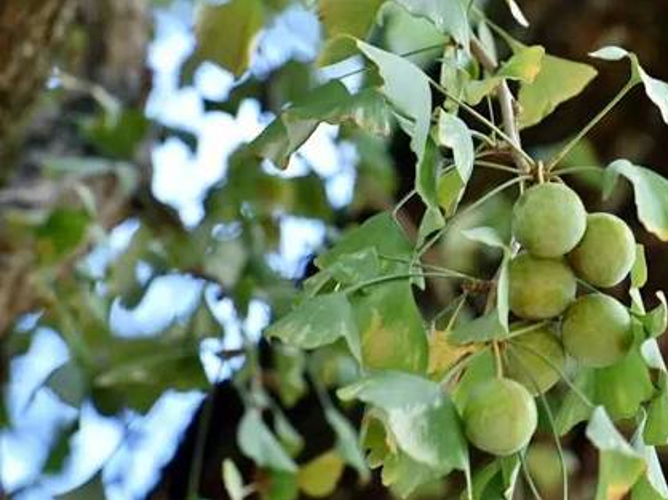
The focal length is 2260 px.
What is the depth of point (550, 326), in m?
0.781
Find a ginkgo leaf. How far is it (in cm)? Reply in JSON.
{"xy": [609, 475], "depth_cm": 74.4}
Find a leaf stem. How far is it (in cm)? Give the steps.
Location: (593, 122)
Endpoints: (548, 168), (635, 79)
Apparent size = √((635 − 548)² + (168 − 79)²) = 124 px
Actual size ≈ 4.4 cm
Depth = focal length × actual size / apparent size = 2260 × 4.4 / 124 = 80.2 cm
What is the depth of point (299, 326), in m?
0.756
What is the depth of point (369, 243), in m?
0.799
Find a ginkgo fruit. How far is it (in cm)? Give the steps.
Location: (499, 416)
Endpoints: (499, 377), (501, 454)
Apparent size = √((501 − 499)² + (454 − 377)²) = 77 px
Actual size ≈ 2.5 cm
Depth = focal length × actual size / apparent size = 2260 × 2.5 / 77 = 73.4 cm
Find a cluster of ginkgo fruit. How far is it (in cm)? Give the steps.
Location: (552, 310)
Endpoints: (501, 454), (590, 214)
Apparent size = √((590 − 501)² + (454 − 214)²) = 256 px
Actual size ≈ 8.6 cm
Depth = focal length × actual size / apparent size = 2260 × 8.6 / 256 = 75.9 cm
